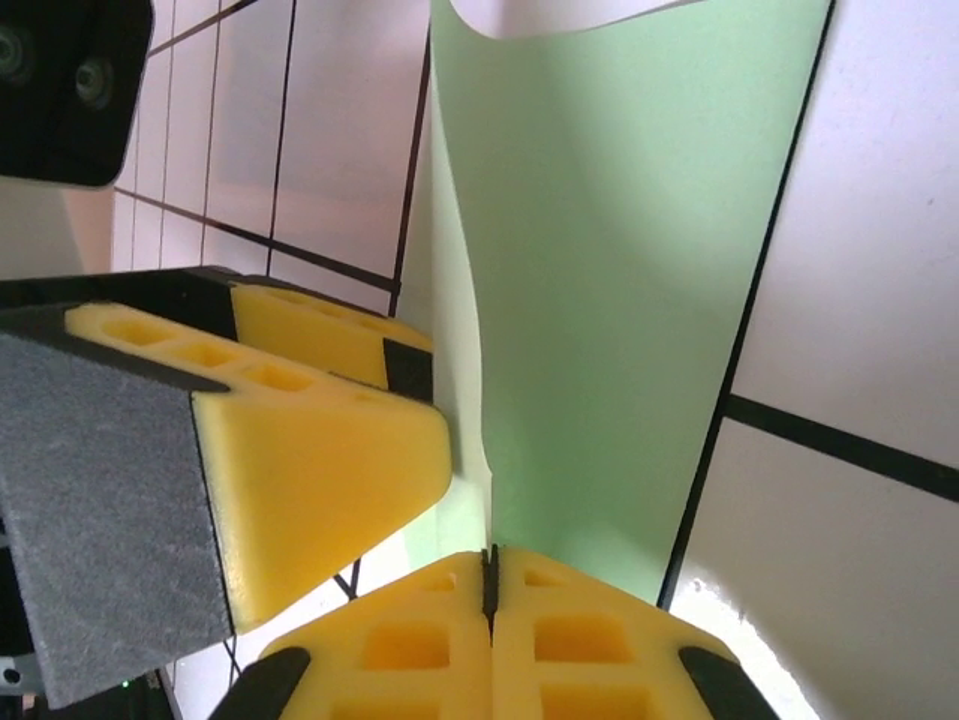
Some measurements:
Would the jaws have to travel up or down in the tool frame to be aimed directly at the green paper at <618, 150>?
Up
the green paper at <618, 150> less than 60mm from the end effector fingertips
No
